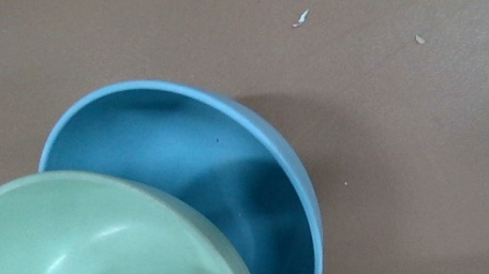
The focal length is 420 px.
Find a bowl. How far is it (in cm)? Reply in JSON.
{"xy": [187, 141], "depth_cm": 21.3}
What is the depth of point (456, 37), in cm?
19.9
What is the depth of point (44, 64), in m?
0.235
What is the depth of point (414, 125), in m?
0.209
